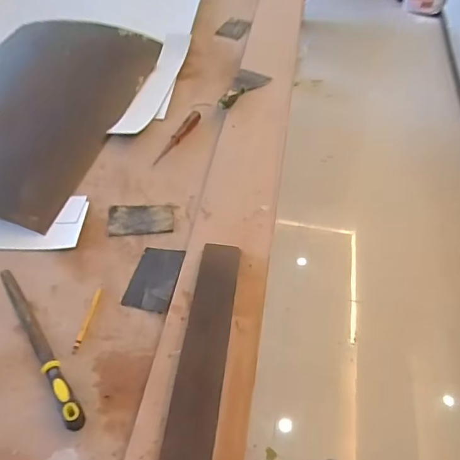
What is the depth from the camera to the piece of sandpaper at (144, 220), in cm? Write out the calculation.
Edge pixels: (107, 220), (174, 220)
Actual size across the view ≈ 12.3 cm
Apparent size = 174 - 107 = 67 px
Focal length ≈ 450 px
Distance = focal length × actual size / apparent size = 450 × 12.3 / 67 = 82.6 cm
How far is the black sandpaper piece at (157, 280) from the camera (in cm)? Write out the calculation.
Edge pixels: (162, 248), (143, 310)
Actual size across the view ≈ 10.6 cm
Apparent size = √((162 - 143)² + (310 - 248)²) = 65 px
Distance = focal length × actual size / apparent size = 450 × 10.6 / 65 = 73.4 cm
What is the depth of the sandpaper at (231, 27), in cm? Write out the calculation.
Edge pixels: (215, 35), (251, 22)
Actual size across the view ≈ 12.0 cm
Apparent size = √((251 - 215)² + (35 - 22)²) = 38 px
Distance = focal length × actual size / apparent size = 450 × 12.0 / 38 = 142.1 cm
